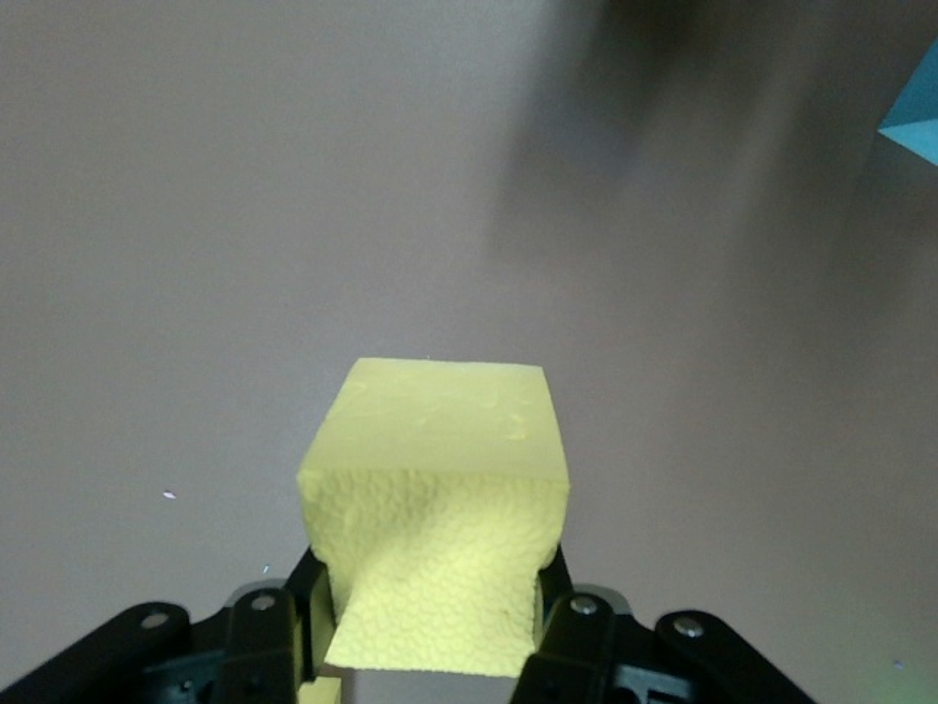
The distance between the lens and the yellow block seen at (434, 484) is 0.128 metres.
The true length of the yellow block seen at (434, 484), not its pixel size, is 0.086 metres.
